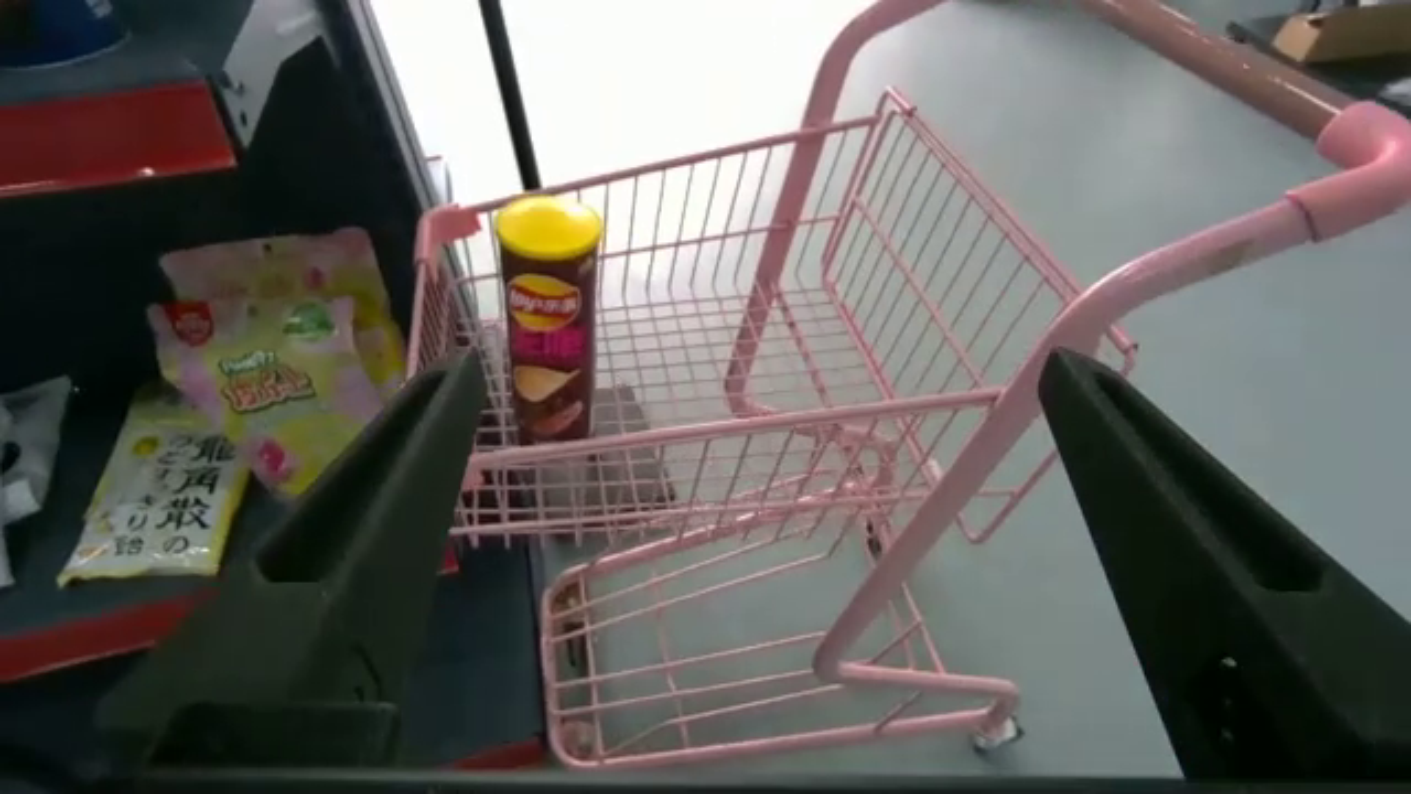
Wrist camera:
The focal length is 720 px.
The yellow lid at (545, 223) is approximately 66 mm in width.
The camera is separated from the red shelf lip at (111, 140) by 362 mm.
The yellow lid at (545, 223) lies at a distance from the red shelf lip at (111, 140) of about 224 mm.
